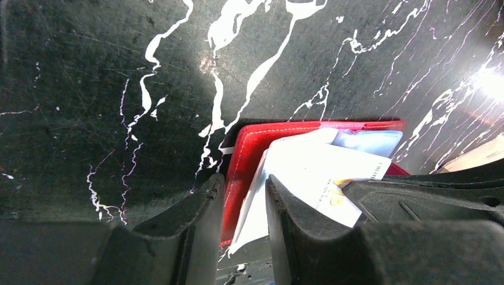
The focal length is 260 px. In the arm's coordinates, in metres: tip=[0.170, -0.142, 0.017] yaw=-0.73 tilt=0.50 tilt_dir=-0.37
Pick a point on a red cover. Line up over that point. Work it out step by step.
Red cover: pixel (258, 136)
Where the gripper would land: (242, 173)
Error right in the picture: about 0.010 m
Error up in the picture: about 0.024 m
Picture right, in the arm's axes = (cos(yaw), sin(yaw)) = (cos(-0.73), sin(-0.73)) = (0.745, -0.667)
Picture up, in the arm's axes = (-sin(yaw), cos(yaw)) = (0.667, 0.745)
Move = error right * picture right + error up * picture up = 0.010 * (0.745, -0.667) + 0.024 * (0.667, 0.745) = (0.023, 0.011) m
Goal = tip + move = (0.170, -0.142) + (0.023, 0.011) = (0.193, -0.131) m
Distance to move = sqrt(0.023^2 + 0.011^2) = 0.025 m
Lined up already (within 0.02 m)? 0.025 >= 0.02, so no
